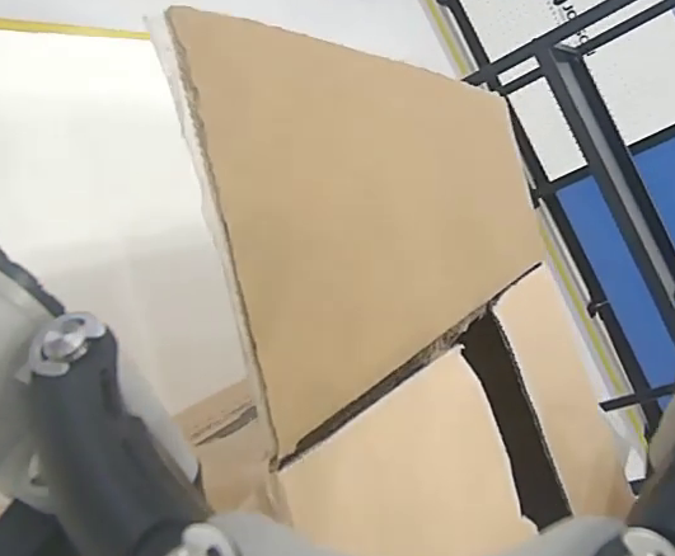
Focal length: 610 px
Distance from the point at column 378, row 290 to the point at column 65, row 198? Measure in inches. Leave out the unit.

7.6

Length of the straight line joining the point at column 594, row 295 and the point at column 313, row 526? Measure in inches. Leave out the unit.

125.7

I want to know how far the point at column 407, row 201 is from the camera. Measure in inches. Leave out the unit.

9.6

